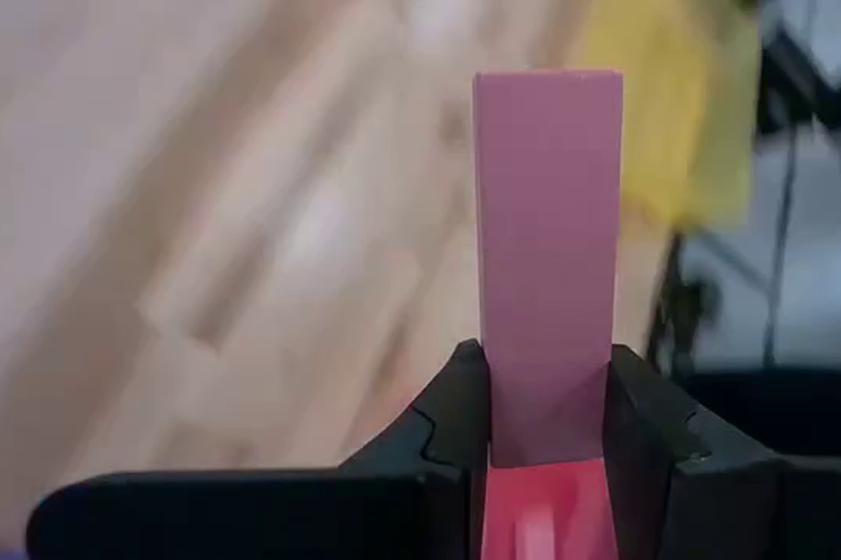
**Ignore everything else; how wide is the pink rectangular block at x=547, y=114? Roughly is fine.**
24 mm

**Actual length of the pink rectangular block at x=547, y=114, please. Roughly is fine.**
73 mm

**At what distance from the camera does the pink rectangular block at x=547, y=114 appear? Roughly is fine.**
84 mm

